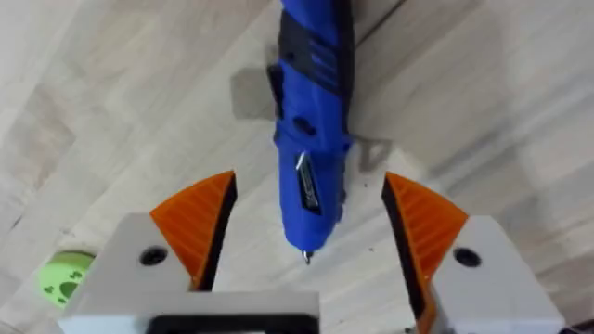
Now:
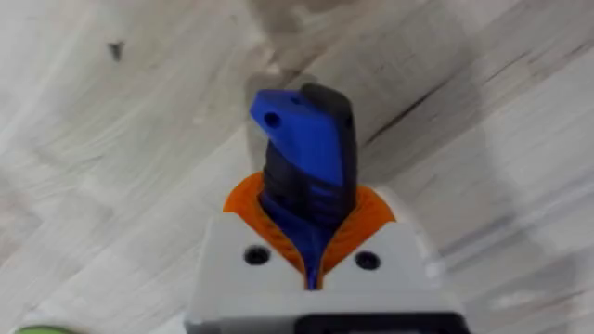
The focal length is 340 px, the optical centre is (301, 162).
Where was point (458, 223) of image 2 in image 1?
[445, 139]
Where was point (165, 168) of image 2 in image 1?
[177, 81]
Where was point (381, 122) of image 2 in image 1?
[364, 28]
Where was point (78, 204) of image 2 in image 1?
[105, 120]
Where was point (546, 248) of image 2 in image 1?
[536, 169]
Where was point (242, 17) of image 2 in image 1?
out of view
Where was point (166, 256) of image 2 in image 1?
[179, 175]
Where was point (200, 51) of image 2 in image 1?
out of view
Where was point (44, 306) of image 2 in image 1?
[76, 229]
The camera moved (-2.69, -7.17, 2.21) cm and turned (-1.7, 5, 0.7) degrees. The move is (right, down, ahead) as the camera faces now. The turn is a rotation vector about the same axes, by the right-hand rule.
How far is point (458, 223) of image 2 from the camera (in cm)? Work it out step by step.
Same point in image 1: (445, 139)
Lens distortion: small
Corrected for the turn = (445, 139) rotated by (1.7, -5, -0.7) degrees = (411, 128)
Parallax in y = 128 − 223 = -95 px
Pixels from centre = 128 − 162 = -34 px
Depth = (focal length × move down − pixels from centre × move ahead) ÷ parallax = (340 × (-7.17) − (-34) × 2.21) ÷ (-95) = (-2437.8 − (-75.14)) ÷ (-95) = -2362.66 ÷ (-95) = 24.9 cm
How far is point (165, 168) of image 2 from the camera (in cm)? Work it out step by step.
Same point in image 1: (177, 81)
Lens distortion: small
Corrected for the turn = (177, 81) rotated by (1.7, -5, -0.7) degrees = (140, 69)
Parallax in y = 69 − 168 = -99 px
Pixels from centre = 69 − 162 = -93 px
Depth = (focal length × move down − pixels from centre × move ahead) ÷ parallax = (340 × (-7.17) − (-93) × 2.21) ÷ (-99) = (-2437.8 − (-205.53)) ÷ (-99) = -2232.27 ÷ (-99) = 22.5 cm
